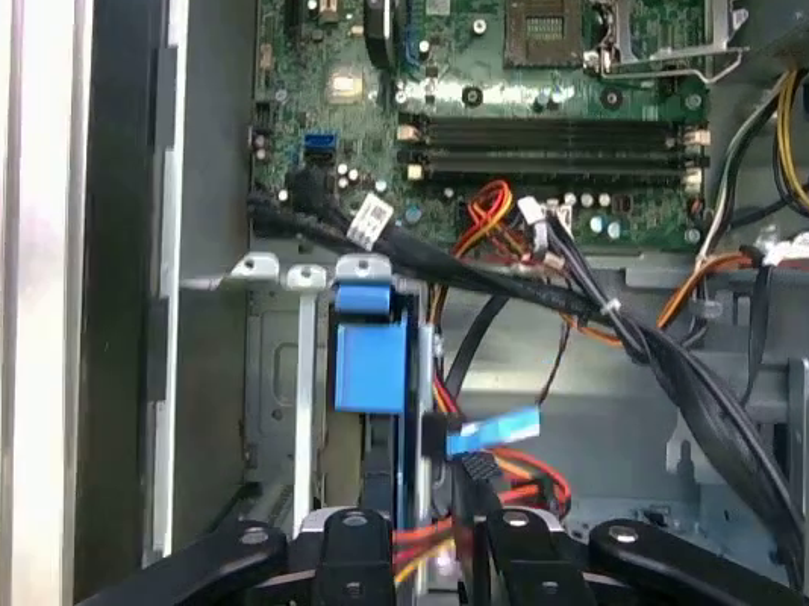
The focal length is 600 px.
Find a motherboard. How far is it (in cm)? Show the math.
Position in the image: (438, 15)
Endpoints: (258, 54), (667, 65)
Size in pixels = sqrt((667 - 258)**2 + (65 - 54)**2) = 409 px
Physical size ~ 22.1 cm
Distance = focal length * physical size / size in pixels = 600 * 22.1 / 409 = 32.4 cm
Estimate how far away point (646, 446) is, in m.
0.338
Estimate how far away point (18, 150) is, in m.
0.366
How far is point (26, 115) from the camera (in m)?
0.366
